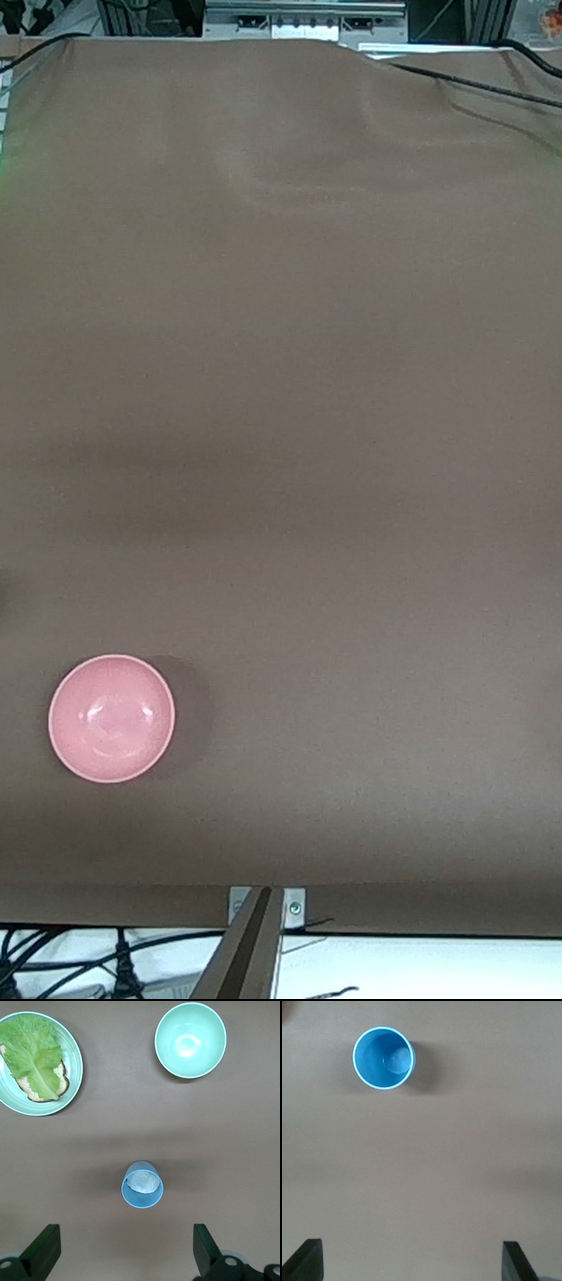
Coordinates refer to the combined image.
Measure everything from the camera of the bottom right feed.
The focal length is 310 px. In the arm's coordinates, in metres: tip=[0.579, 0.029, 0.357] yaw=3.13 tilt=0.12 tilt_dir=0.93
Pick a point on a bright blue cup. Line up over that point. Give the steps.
Bright blue cup: pixel (384, 1058)
Going straight down, the gripper lands at: (441, 1127)
Gap right in the image ~ -0.090 m
Gap up in the image ~ 0.114 m
Image right, in the arm's axes = (cos(yaw), sin(yaw)) = (cos(3.13), sin(3.13)) = (-1.000, 0.012)
Image up, in the arm's axes = (-sin(yaw), cos(yaw)) = (-0.012, -1.000)
Move = gap right * image right + gap up * image up = -0.090 * (-1.000, 0.012) + 0.114 * (-0.012, -1.000) = (0.089, -0.115) m
Target = tip + move = (0.579, 0.029) + (0.089, -0.115) = (0.668, -0.086) m
Length of the move = sqrt(0.089**2 + (-0.115)**2) = 0.145 m
Already lined up (within 0.02 m)? 0.145 >= 0.02, so no
